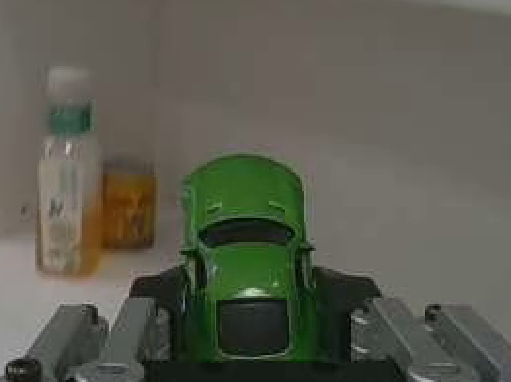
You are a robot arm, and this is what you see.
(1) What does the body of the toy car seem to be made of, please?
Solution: It seems to be made of shiny painted metal or plastic.
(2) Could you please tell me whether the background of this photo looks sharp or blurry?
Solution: The background looks rather blurry.
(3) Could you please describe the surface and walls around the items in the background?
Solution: The items stand on a plain, pale surface with plain, pale walls behind them.
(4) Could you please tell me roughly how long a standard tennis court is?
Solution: A standard tennis court is about 23.8 metres (78 feet) long.
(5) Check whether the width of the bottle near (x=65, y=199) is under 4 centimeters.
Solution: No.
